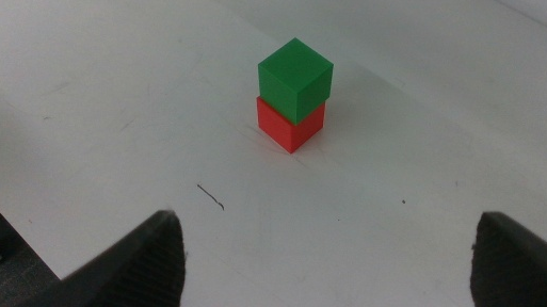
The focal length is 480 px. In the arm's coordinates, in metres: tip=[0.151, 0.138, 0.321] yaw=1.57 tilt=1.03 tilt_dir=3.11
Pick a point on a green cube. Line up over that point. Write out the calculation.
Green cube: at (295, 80)
Spot straight below the gripper: below the picture
Gap right in the picture ≈ -0.007 m
Gap up in the picture ≈ 0.243 m
Picture right, in the arm's axes = (cos(yaw), sin(yaw)) = (cos(1.57), sin(1.57)) = (0.001, 1.000)
Picture up, in the arm's axes = (-sin(yaw), cos(yaw)) = (-1.000, 0.001)
Move = gap right × picture right + gap up × picture up = -0.007 × (0.001, 1.000) + 0.243 × (-1.000, 0.001) = (-0.243, -0.007) m
New position = tip + move = (0.151, 0.138) + (-0.243, -0.007) = (-0.092, 0.131) m
Distance to move = √((-0.243)² + (-0.007)²) = 0.243 m
Lined up to begin with (within 0.02 m)? 0.243 ≥ 0.02, so no
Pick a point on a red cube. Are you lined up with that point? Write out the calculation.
Red cube: at (287, 128)
Spot straight below the gripper: below the picture
Gap right in the picture ≈ -0.013 m
Gap up in the picture ≈ 0.237 m
Picture right, in the arm's axes = (cos(yaw), sin(yaw)) = (cos(1.57), sin(1.57)) = (0.001, 1.000)
Picture up, in the arm's axes = (-sin(yaw), cos(yaw)) = (-1.000, 0.001)
Move = gap right × picture right + gap up × picture up = -0.013 × (0.001, 1.000) + 0.237 × (-1.000, 0.001) = (-0.237, -0.013) m
New position = tip + move = (0.151, 0.138) + (-0.237, -0.013) = (-0.086, 0.125) m
Distance to move = √((-0.237)² + (-0.013)²) = 0.237 m
Lined up (within 0.02 m)? 0.237 ≥ 0.02, so no
